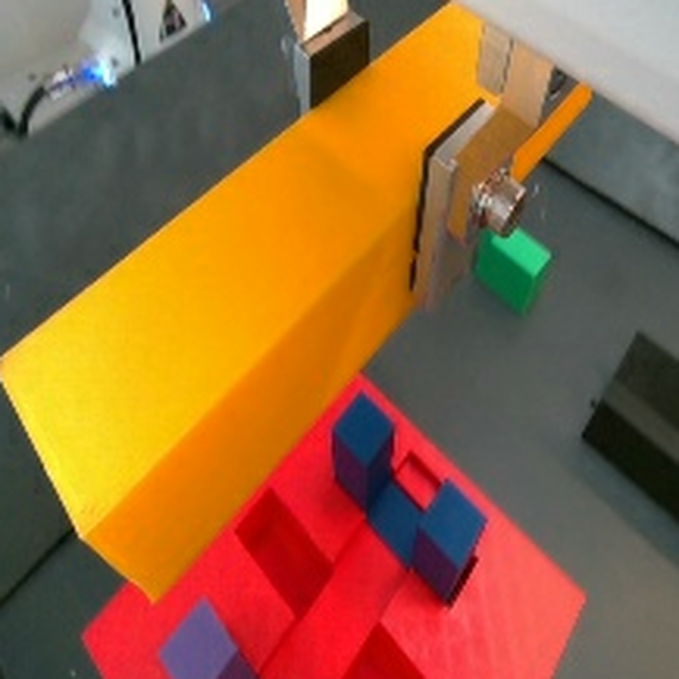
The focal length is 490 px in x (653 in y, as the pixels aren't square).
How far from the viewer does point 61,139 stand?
384 millimetres

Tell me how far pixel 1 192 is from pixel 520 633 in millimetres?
431

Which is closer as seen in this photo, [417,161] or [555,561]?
[417,161]

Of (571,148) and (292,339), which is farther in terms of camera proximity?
(571,148)

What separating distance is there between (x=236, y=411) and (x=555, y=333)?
0.438 meters

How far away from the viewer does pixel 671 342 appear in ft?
1.542

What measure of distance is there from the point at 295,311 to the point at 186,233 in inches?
1.35

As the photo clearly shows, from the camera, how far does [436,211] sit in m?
0.122

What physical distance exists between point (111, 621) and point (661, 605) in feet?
1.282

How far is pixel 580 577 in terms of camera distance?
374mm

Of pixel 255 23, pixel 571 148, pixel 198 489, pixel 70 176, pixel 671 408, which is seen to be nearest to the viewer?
pixel 198 489

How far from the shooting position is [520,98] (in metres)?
0.104

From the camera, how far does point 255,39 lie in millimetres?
468

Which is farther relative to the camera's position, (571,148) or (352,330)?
(571,148)

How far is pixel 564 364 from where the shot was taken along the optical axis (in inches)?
18.20

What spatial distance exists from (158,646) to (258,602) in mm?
64

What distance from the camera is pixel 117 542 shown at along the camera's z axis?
0.100m

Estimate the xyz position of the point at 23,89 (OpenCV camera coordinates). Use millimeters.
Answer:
(-442, -263, 682)

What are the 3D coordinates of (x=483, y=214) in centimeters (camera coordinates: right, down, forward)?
(3.5, -2.3, 11.6)

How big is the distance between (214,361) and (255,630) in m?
0.247

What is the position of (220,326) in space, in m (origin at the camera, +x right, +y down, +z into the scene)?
(-0.027, -0.002, 0.112)

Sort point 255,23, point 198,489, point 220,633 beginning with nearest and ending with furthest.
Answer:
1. point 198,489
2. point 220,633
3. point 255,23

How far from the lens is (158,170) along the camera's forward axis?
42.4cm
